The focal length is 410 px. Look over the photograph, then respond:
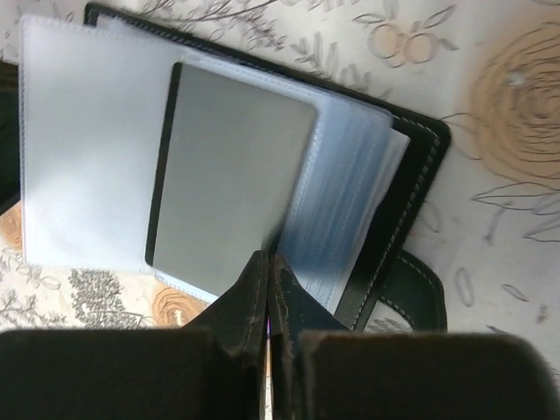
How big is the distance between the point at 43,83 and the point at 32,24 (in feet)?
0.068

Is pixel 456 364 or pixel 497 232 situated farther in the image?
pixel 497 232

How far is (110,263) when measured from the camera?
0.175m

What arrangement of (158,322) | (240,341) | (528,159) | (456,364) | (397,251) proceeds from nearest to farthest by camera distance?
(456,364), (240,341), (528,159), (397,251), (158,322)

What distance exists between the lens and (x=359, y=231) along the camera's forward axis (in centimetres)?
13.7

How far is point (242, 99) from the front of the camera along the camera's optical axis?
0.453ft

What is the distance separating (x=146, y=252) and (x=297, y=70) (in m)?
0.095

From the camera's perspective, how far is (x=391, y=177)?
0.421 ft

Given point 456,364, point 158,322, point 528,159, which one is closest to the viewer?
point 456,364

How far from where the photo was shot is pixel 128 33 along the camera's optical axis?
0.168 meters

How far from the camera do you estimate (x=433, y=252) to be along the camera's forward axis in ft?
0.425

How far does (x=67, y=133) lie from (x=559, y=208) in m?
0.161

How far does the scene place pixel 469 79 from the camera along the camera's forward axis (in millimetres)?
113

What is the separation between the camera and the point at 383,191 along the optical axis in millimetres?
130

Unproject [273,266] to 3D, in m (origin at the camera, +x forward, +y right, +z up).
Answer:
(0.128, -0.002, -0.018)

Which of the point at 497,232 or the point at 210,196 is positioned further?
the point at 210,196

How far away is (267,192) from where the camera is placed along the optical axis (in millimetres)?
143

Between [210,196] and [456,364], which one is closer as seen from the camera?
[456,364]

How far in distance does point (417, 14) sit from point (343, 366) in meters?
0.112

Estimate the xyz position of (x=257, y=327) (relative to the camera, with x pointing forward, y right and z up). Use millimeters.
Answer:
(80, -5, -23)

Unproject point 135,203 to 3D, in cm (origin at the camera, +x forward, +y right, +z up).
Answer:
(16.0, -5.8, 0.3)

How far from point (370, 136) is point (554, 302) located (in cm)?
7.2

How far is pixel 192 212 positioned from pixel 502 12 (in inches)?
4.57
